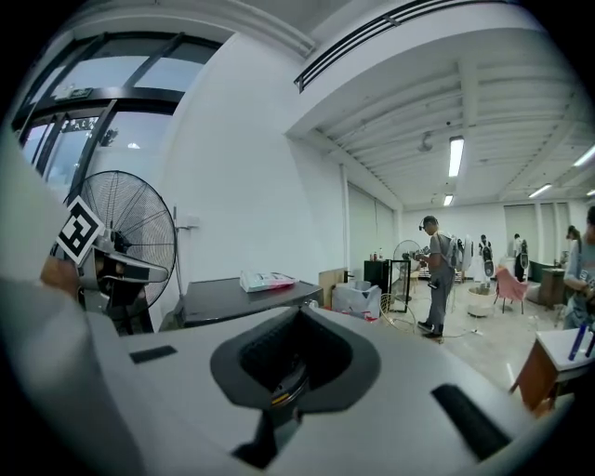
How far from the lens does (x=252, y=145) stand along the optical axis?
1238 mm

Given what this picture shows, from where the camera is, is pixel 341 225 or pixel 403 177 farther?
pixel 403 177

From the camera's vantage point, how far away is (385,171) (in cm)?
271.2

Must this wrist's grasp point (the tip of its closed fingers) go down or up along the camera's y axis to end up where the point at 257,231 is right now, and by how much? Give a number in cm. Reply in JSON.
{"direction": "up", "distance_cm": 10.6}

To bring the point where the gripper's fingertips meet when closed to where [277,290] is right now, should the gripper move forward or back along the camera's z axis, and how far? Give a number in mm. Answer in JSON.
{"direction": "forward", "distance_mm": 542}

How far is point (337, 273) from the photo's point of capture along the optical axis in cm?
196.9

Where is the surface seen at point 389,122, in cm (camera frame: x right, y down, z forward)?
(119.7, -154.1, 136.6)

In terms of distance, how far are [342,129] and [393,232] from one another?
4.40 m

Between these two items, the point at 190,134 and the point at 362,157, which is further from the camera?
the point at 362,157

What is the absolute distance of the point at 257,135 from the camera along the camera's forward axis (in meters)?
1.27

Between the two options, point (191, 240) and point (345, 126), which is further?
point (345, 126)

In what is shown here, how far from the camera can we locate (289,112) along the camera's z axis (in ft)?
4.67

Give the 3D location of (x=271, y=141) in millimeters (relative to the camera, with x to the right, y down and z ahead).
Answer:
(-316, -1074, 1381)

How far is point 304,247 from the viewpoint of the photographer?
5.345 ft

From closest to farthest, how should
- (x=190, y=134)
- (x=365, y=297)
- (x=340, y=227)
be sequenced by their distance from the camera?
(x=190, y=134)
(x=365, y=297)
(x=340, y=227)

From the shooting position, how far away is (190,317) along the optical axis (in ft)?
1.10

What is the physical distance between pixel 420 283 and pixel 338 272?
3.99 meters

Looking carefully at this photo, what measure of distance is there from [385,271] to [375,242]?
1.24 meters

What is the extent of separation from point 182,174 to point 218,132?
20.68 inches

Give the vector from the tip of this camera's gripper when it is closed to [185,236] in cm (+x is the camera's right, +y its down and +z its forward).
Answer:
(-84.2, -6.1, 77.7)

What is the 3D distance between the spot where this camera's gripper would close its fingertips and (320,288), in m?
0.61

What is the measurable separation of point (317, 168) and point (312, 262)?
1.29 meters

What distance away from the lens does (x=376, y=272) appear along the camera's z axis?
2312mm

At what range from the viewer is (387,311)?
231.2 cm

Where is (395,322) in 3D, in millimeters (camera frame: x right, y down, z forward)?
(1605, 1410, 1864)

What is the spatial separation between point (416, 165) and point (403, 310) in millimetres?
2996

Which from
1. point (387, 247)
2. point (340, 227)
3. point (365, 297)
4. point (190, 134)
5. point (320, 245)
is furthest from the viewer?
point (387, 247)
